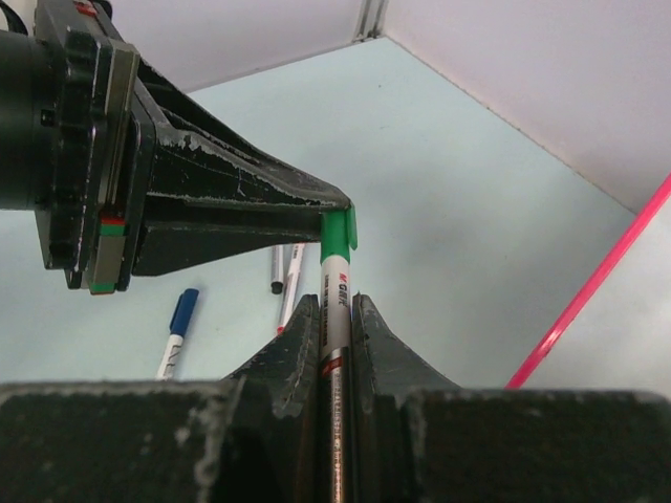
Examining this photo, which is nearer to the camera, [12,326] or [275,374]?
[275,374]

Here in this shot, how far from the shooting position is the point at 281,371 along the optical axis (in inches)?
3.31

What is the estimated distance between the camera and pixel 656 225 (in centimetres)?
22.3

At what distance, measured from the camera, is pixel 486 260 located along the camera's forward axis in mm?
454

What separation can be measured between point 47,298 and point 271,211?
0.899 feet

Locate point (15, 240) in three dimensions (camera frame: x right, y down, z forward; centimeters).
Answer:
(-26.3, -0.9, 36.9)

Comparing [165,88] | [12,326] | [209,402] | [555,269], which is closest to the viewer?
[209,402]

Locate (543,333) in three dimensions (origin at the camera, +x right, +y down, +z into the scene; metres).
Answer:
(0.190, 0.075, 0.409)

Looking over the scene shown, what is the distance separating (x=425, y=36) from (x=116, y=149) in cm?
67.1

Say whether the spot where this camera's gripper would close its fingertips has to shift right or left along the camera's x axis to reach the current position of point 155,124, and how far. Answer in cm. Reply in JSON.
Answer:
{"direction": "left", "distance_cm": 5.0}

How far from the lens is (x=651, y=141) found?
0.527 m

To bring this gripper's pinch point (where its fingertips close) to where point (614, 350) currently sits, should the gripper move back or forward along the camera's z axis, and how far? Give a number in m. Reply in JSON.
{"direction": "forward", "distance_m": 0.079}

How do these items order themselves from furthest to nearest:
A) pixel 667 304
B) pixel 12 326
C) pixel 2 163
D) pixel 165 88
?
pixel 12 326, pixel 667 304, pixel 165 88, pixel 2 163

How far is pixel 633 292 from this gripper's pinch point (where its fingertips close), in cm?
16.9

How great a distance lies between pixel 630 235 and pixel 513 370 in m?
0.187

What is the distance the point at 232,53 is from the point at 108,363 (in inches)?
17.68

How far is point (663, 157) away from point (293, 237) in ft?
1.790

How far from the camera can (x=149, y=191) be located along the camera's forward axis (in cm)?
13.0

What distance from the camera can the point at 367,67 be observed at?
64.5cm

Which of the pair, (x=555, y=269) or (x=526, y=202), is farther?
(x=526, y=202)

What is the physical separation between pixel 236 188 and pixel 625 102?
0.561m

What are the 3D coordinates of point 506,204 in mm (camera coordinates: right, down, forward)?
(197, -54, 515)

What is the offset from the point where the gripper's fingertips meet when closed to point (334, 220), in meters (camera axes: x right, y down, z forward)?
(-0.001, -0.030, 0.027)

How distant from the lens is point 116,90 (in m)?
0.116

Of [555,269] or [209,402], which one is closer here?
[209,402]

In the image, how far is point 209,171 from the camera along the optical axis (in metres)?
0.137

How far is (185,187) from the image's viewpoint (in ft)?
0.445
